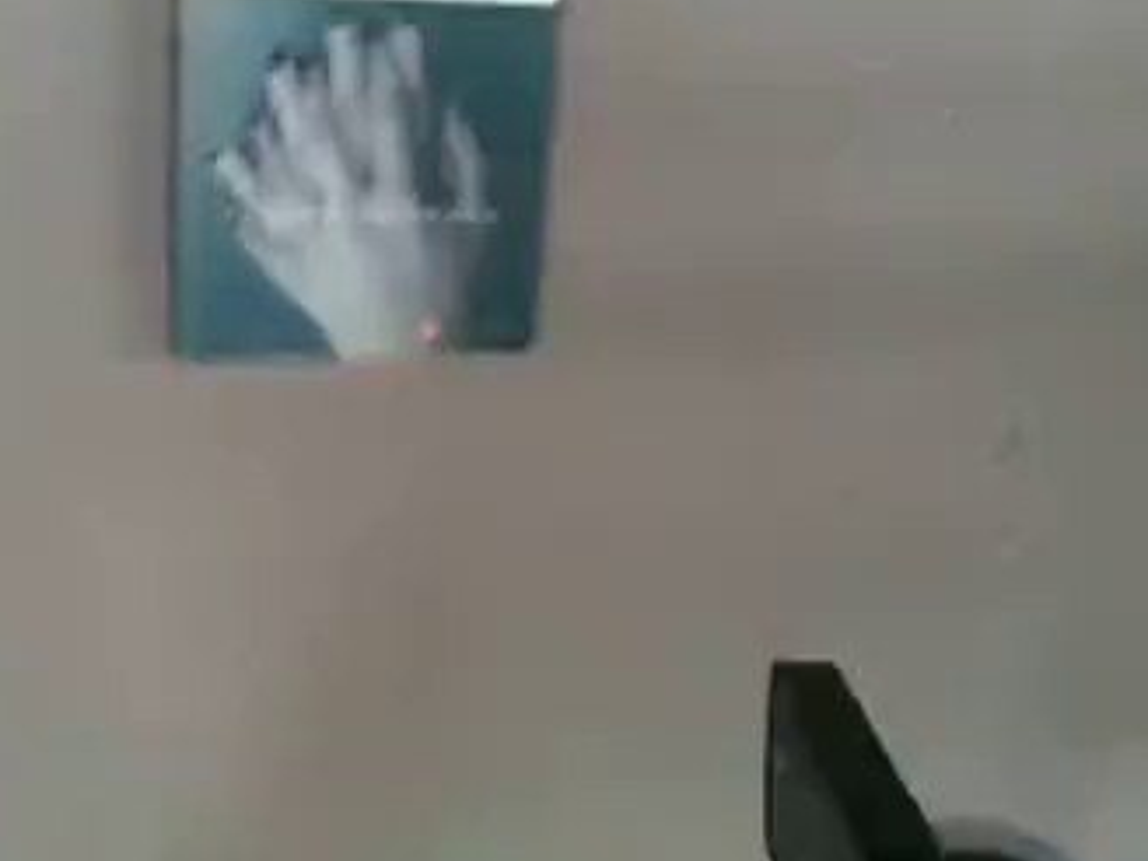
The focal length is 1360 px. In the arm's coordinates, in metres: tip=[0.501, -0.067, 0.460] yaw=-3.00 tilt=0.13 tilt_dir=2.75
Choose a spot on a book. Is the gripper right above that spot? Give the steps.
Book: pixel (365, 117)
Going straight down, the gripper lands at: (327, 160)
Offset right in the picture ≈ 0.017 m
Offset up in the picture ≈ 0.018 m
Picture right, in the arm's axes = (cos(yaw), sin(yaw)) = (cos(-3.00), sin(-3.00)) = (-0.990, -0.141)
Picture up, in the arm's axes = (-sin(yaw), cos(yaw)) = (0.141, -0.990)
Move = offset right × picture right + offset up × picture up = 0.017 × (-0.990, -0.141) + 0.018 × (0.141, -0.990) = (-0.014, -0.020) m
New position = tip + move = (0.501, -0.067) + (-0.014, -0.020) = (0.487, -0.087) m
Distance to move = √((-0.014)² + (-0.020)²) = 0.024 m
Lined up (within 0.02 m)? 0.024 ≥ 0.02, so no
